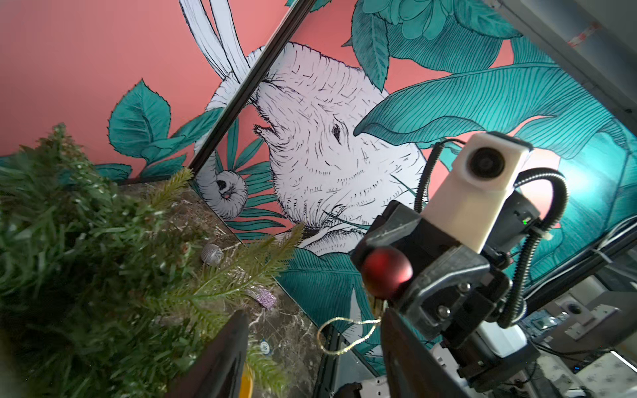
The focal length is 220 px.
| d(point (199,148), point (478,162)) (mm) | 834 |
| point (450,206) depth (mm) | 166 |
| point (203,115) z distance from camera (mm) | 700 |
